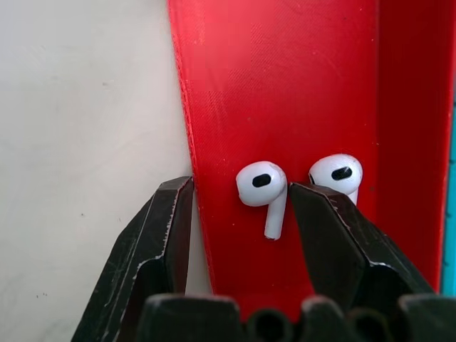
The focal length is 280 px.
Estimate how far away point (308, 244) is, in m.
0.086
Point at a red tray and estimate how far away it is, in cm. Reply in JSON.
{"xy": [292, 82], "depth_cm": 10.3}
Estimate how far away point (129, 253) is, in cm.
6.2
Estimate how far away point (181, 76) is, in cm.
9.9
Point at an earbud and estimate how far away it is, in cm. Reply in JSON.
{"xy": [261, 183], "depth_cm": 9.8}
